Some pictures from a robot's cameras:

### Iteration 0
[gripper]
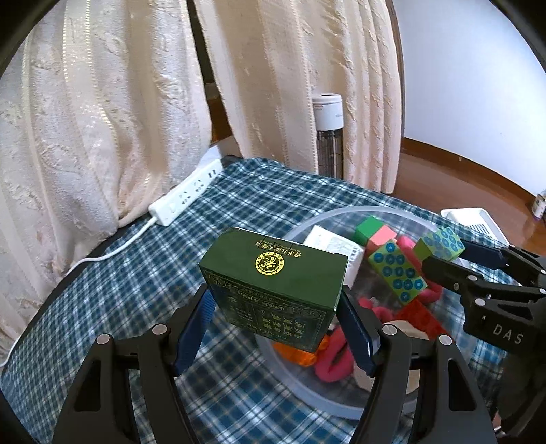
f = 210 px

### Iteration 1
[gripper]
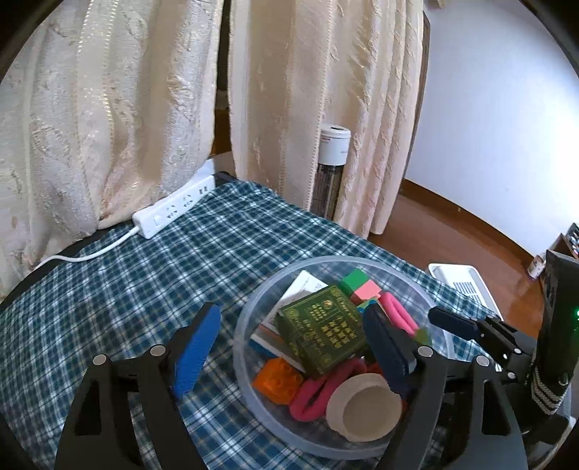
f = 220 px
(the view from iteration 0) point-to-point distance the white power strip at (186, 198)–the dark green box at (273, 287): 343 millimetres
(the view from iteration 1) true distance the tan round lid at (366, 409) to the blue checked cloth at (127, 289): 309 millimetres
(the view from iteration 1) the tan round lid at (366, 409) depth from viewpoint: 127 millimetres
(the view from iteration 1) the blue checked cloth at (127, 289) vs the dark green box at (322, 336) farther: the blue checked cloth
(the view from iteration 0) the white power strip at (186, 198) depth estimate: 377 millimetres
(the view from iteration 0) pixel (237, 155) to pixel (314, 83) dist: 435 millimetres
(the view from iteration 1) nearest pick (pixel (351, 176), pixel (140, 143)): pixel (140, 143)
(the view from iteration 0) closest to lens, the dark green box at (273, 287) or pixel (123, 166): the dark green box at (273, 287)
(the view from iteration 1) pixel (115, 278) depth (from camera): 253 millimetres
